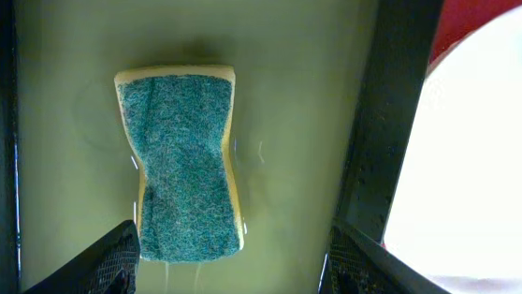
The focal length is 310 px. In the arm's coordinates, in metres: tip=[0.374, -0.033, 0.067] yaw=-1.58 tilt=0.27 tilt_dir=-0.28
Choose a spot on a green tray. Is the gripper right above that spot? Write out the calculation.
Green tray: at (300, 99)
Spot straight below the gripper: (226, 179)
Error right in the image ≈ 0.040 m
Error up in the image ≈ 0.034 m
Image right, in the arm's axes = (cos(yaw), sin(yaw)) = (cos(-1.58), sin(-1.58)) = (-0.009, -1.000)
Image up, in the arm's axes = (-sin(yaw), cos(yaw)) = (1.000, -0.009)
Move = error right * image right + error up * image up = 0.040 * (-0.009, -1.000) + 0.034 * (1.000, -0.009) = (0.034, -0.040) m
Target = tip + move = (0.374, -0.033) + (0.034, -0.040) = (0.408, -0.073) m
Distance to move = sqrt(0.034^2 + (-0.040)^2) = 0.052 m
Lined up (within 0.02 m)? 0.052 >= 0.02, so no
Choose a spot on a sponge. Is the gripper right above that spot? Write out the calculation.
Sponge: at (183, 159)
Spot straight below the gripper: (226, 179)
Error right in the image ≈ -0.020 m
Error up in the image ≈ 0.010 m
Image right, in the arm's axes = (cos(yaw), sin(yaw)) = (cos(-1.58), sin(-1.58)) = (-0.009, -1.000)
Image up, in the arm's axes = (-sin(yaw), cos(yaw)) = (1.000, -0.009)
Move = error right * image right + error up * image up = -0.020 * (-0.009, -1.000) + 0.010 * (1.000, -0.009) = (0.010, 0.020) m
Target = tip + move = (0.374, -0.033) + (0.010, 0.020) = (0.384, -0.013) m
Distance to move = sqrt(0.010^2 + 0.020^2) = 0.022 m
Lined up (within 0.02 m)? 0.022 >= 0.02, so no
